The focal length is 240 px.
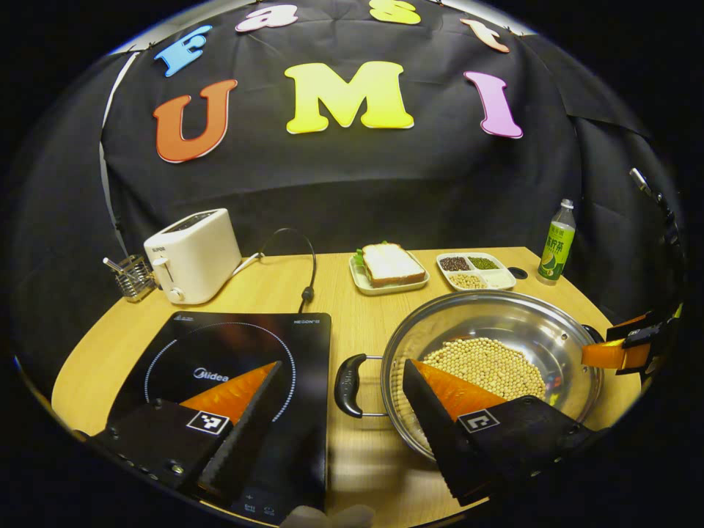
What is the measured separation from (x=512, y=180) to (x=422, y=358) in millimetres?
676

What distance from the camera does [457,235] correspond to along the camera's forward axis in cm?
64.3

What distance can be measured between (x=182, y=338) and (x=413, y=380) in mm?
277

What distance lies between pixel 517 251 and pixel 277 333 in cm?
59.8

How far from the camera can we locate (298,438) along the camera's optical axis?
0.132 m

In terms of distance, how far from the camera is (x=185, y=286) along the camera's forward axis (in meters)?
0.338

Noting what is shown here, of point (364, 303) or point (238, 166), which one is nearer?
point (364, 303)

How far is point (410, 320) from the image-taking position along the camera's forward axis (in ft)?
0.764

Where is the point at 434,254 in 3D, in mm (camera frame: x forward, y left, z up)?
(537, -197, 27)

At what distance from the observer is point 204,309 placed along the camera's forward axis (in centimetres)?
36.1

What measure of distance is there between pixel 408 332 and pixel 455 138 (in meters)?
0.597

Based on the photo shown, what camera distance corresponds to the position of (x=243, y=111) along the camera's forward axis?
0.449 metres

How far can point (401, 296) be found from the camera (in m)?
0.392

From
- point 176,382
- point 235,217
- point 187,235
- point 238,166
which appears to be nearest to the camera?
point 176,382

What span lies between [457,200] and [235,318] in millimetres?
621

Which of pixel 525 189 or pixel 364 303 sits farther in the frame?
pixel 525 189

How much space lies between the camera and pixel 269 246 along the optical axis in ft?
2.029

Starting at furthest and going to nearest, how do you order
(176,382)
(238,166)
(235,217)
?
1. (235,217)
2. (238,166)
3. (176,382)

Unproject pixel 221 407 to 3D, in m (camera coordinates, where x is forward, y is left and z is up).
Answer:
(0.078, 0.062, -0.077)

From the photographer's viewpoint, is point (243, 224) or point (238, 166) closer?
point (238, 166)

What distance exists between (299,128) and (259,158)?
0.134 metres

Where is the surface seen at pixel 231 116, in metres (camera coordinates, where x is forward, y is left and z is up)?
(0.449, 0.322, 0.455)

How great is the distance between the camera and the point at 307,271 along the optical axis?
0.491 metres
